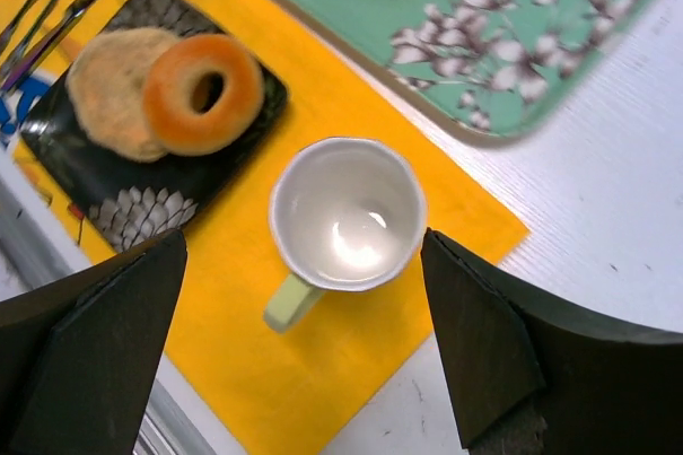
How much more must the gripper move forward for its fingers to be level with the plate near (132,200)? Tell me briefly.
Roughly 5.9 in.
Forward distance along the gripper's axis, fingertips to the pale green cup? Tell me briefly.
4.5 in from the fingertips.
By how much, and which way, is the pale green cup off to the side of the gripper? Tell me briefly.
1.0 in to the right, approximately.
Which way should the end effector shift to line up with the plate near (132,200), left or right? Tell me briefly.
Easy: left.
